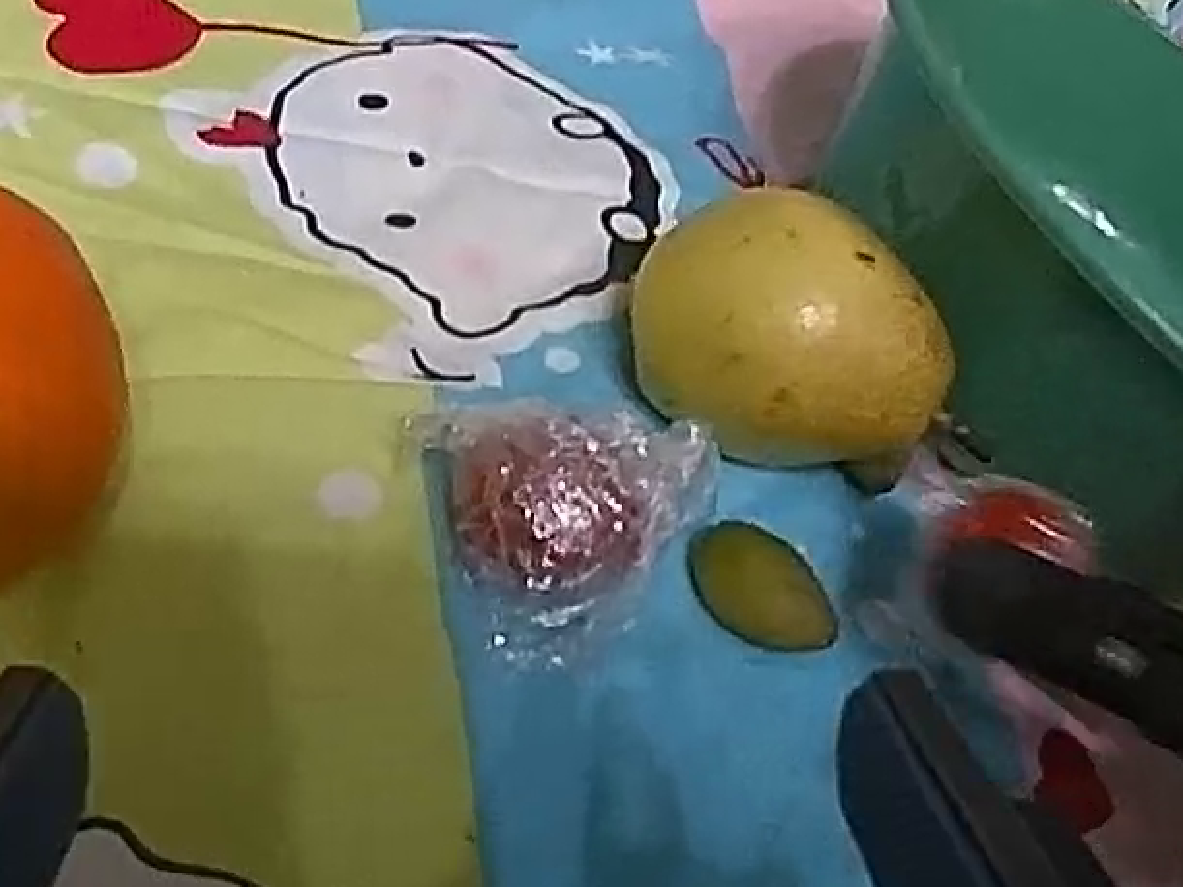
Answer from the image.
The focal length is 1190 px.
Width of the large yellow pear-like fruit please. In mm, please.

65 mm.

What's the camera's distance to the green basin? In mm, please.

223 mm.

